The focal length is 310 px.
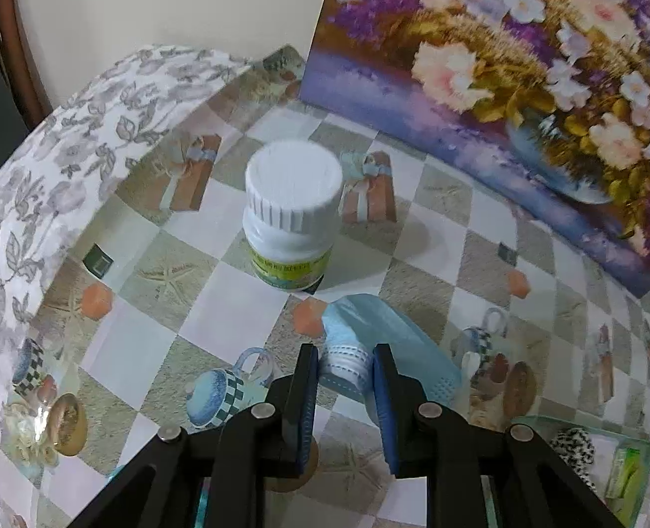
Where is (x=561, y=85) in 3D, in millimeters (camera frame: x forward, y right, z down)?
(200, 235, -186)

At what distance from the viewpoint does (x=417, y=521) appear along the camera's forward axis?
6.35 inches

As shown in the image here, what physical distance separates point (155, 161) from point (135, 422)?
0.223 metres

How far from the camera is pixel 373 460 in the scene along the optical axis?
0.183 meters

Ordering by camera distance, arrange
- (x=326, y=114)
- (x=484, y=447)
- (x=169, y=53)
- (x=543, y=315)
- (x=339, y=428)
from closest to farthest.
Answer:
1. (x=484, y=447)
2. (x=339, y=428)
3. (x=543, y=315)
4. (x=326, y=114)
5. (x=169, y=53)

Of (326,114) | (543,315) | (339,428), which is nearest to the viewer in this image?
(339,428)

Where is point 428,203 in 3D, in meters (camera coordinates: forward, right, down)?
(0.289, 0.103, -0.061)

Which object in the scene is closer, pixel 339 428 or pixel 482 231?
pixel 339 428

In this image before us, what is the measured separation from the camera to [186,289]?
219 millimetres

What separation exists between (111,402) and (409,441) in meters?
0.214

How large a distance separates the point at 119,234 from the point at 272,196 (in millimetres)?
169

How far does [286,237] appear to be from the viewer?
6.38 inches

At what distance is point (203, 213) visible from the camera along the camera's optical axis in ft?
0.819

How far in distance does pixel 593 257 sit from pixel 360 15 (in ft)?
1.387

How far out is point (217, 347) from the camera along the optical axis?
0.673ft

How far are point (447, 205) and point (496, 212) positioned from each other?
6.7 centimetres

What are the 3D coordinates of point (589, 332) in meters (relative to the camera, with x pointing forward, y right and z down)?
(0.248, 0.304, 0.077)

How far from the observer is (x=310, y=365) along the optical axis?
105mm

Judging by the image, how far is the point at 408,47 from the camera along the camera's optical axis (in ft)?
0.814

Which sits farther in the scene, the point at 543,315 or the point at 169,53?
the point at 169,53

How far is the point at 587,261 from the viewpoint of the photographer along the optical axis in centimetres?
30.0

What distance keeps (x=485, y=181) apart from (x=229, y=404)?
34.6 cm

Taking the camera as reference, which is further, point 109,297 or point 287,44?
point 287,44
